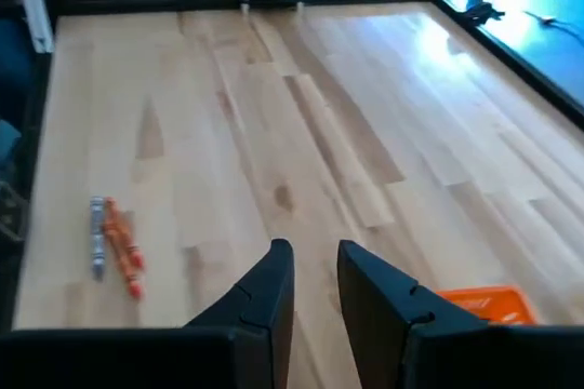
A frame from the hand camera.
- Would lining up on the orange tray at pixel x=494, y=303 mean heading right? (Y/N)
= Y
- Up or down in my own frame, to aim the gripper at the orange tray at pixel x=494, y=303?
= down
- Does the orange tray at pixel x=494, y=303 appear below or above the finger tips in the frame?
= below
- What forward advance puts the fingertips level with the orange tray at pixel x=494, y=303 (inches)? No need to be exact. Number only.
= 5
